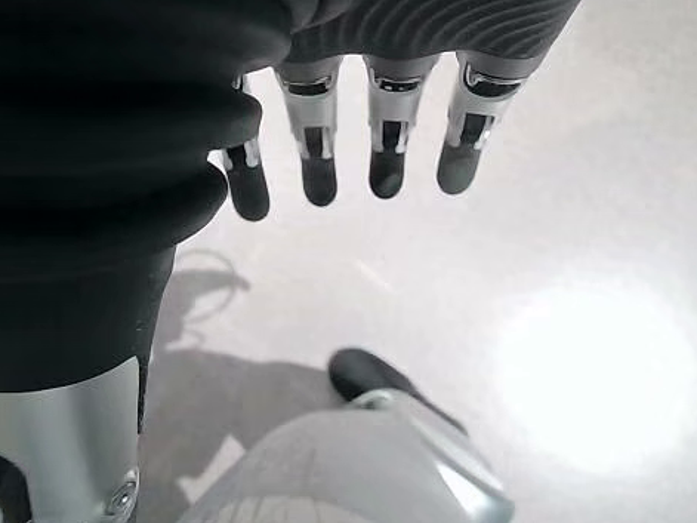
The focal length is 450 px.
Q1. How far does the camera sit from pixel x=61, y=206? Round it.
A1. 0.06 meters

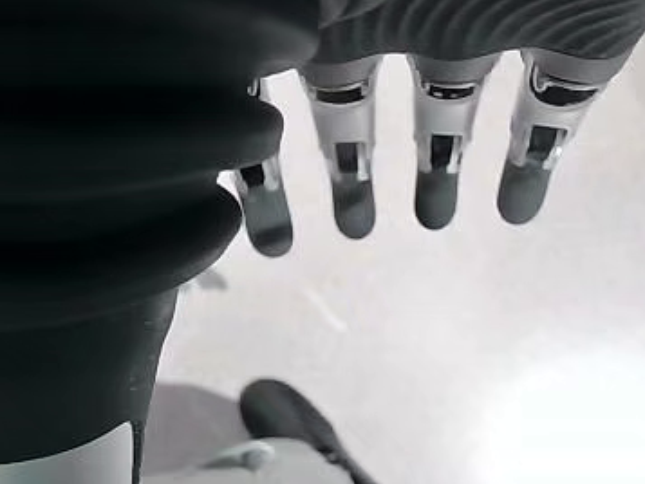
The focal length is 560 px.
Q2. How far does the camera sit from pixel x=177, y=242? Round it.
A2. 0.07 meters

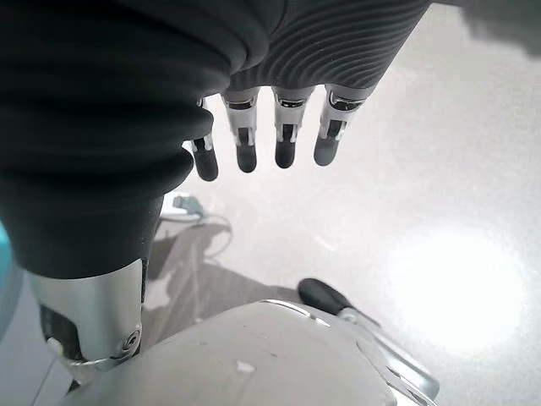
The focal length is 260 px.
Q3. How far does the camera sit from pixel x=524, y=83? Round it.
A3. 0.55 meters

